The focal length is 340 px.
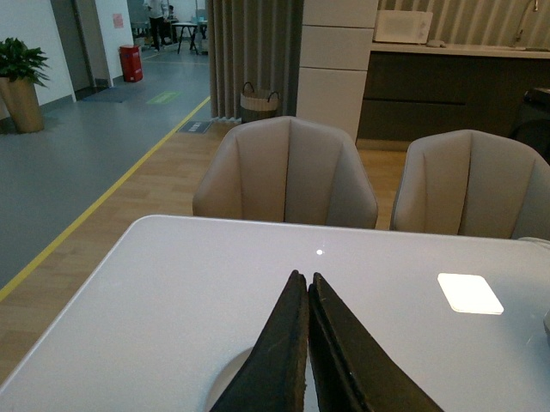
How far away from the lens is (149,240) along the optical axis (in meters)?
0.745

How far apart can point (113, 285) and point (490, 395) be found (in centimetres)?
61.2

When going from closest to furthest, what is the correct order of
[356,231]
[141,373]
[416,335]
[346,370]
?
[346,370] < [141,373] < [416,335] < [356,231]

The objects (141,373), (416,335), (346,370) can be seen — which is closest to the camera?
(346,370)

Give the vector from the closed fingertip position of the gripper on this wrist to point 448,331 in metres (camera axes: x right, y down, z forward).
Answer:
(0.270, 0.173, 0.446)

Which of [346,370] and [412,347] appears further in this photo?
[412,347]

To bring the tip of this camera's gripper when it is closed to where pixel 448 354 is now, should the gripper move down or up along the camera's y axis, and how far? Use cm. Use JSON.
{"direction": "down", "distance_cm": 19.4}

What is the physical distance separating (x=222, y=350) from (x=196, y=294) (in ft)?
0.440

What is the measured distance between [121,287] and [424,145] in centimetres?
78.8

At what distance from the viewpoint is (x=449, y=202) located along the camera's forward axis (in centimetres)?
92.2

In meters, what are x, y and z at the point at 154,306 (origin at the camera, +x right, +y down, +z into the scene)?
(-0.202, 0.161, 0.574)

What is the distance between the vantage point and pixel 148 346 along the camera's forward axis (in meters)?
0.504

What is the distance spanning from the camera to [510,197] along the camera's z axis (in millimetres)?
889

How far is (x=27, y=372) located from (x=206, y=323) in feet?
0.811

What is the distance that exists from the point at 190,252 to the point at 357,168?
463 millimetres

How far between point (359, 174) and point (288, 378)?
2.774 ft

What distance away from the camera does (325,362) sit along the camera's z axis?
0.246ft

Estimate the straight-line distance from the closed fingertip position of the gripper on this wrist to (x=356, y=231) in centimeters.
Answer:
73.2

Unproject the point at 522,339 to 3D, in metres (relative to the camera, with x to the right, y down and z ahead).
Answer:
(0.387, 0.200, 0.529)

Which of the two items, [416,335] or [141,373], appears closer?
[141,373]

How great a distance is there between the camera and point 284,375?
0.203 feet

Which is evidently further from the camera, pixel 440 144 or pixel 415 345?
pixel 440 144

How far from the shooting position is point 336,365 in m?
0.068

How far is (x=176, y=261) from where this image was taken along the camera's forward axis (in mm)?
686

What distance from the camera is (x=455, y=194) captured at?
91.7 cm

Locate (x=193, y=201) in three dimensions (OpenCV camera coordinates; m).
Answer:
(-0.208, -0.025, 0.885)

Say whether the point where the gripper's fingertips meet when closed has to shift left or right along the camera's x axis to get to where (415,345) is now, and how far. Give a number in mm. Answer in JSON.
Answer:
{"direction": "right", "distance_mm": 208}
